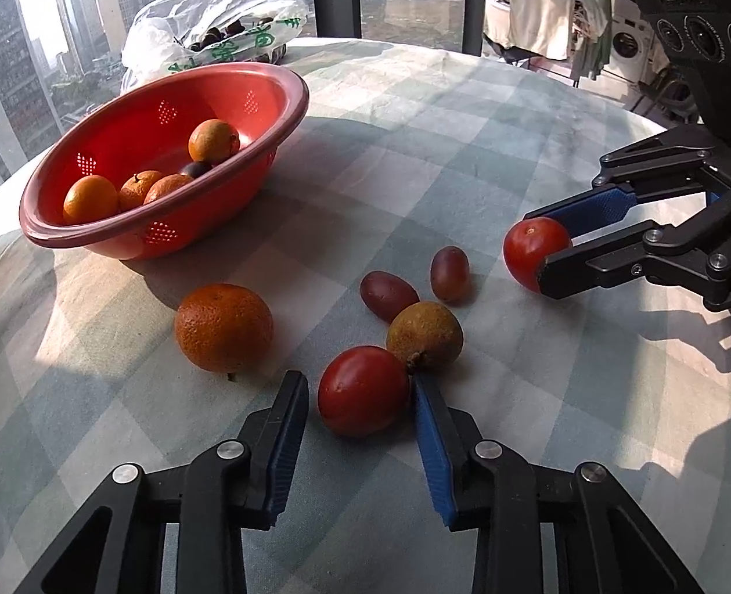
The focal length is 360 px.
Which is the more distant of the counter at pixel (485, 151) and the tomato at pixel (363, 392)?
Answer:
counter
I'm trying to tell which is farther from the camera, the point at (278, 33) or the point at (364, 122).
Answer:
point at (278, 33)
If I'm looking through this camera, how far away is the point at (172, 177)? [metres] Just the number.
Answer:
0.16
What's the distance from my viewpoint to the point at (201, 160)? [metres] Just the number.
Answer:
0.19
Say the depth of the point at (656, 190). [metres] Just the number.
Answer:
0.13
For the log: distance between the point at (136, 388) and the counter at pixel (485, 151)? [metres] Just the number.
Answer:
0.25
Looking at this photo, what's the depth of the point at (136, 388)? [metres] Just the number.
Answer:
0.13
